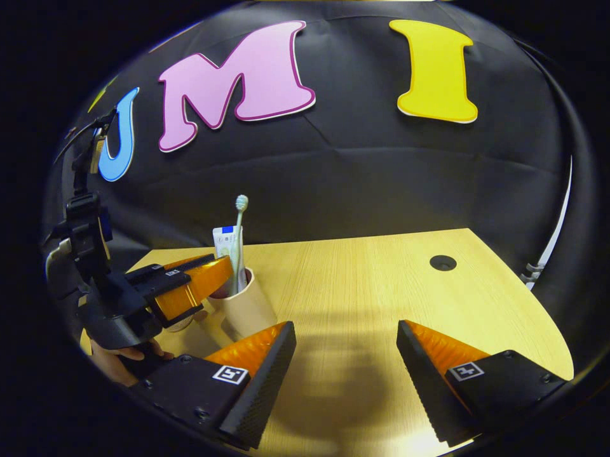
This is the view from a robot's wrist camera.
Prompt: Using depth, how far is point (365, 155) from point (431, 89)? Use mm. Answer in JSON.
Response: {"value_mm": 207}

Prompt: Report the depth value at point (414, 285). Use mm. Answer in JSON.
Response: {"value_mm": 287}

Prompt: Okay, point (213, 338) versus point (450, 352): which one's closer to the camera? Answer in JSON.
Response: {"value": "point (450, 352)"}

